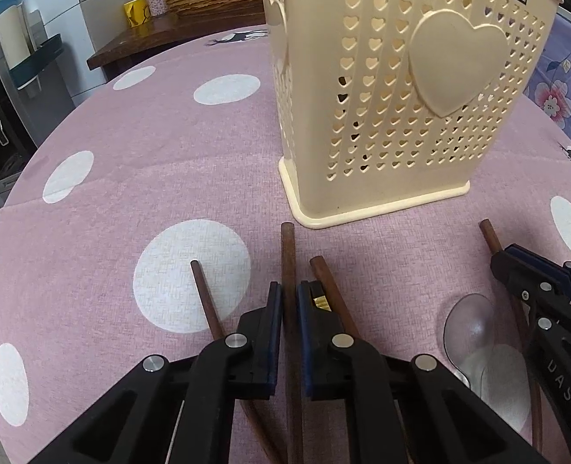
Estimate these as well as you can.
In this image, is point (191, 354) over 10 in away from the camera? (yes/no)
No
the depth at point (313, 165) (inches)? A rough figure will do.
4 in
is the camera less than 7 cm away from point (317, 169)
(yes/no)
No
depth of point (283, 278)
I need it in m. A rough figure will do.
0.13 m
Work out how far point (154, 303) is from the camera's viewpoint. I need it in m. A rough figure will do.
0.13 m
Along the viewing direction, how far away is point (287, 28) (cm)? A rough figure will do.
7 cm
